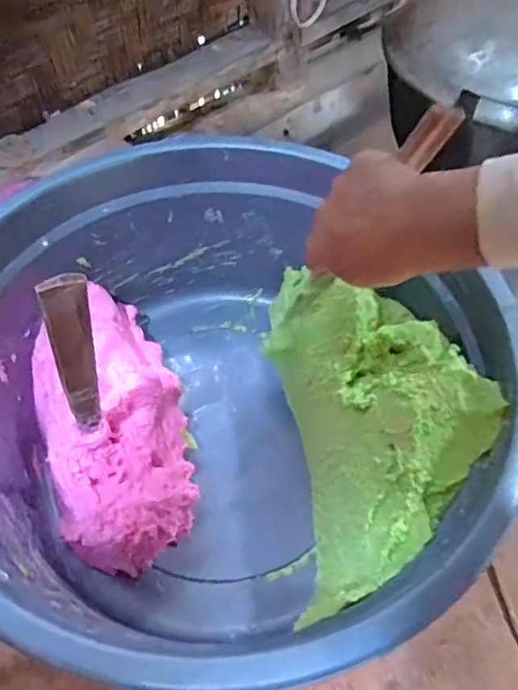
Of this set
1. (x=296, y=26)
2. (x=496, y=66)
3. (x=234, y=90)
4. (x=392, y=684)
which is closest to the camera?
(x=392, y=684)

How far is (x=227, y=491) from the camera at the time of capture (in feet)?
1.631

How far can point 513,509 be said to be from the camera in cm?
31.6

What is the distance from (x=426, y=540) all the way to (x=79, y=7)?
833 mm

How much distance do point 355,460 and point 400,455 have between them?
0.036 m

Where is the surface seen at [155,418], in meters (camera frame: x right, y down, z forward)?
(-0.084, 0.060, 0.462)

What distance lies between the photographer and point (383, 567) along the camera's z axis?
35.3 cm

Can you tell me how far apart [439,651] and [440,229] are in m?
0.321

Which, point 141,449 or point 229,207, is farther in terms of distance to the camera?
point 229,207

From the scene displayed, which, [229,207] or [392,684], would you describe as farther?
[229,207]

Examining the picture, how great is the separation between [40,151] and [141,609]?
0.646 m

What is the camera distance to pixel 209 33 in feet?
3.271

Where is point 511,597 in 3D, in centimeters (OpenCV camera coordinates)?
(19.3, 19.3, 44.5)

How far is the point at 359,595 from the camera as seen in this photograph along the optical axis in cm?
34.0

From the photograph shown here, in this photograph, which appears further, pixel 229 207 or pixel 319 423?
pixel 229 207

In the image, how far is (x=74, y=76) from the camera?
2.817ft

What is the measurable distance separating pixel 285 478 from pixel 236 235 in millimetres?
237

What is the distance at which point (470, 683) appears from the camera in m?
0.416

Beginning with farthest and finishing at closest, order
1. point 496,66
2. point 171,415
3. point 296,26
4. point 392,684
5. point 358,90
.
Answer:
1. point 358,90
2. point 296,26
3. point 496,66
4. point 171,415
5. point 392,684

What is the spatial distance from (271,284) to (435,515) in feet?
1.024

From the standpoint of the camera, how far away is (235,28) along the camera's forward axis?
3.357 ft

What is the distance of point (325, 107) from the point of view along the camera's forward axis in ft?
3.690

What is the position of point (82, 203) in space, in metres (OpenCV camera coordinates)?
(-0.152, -0.122, 0.480)
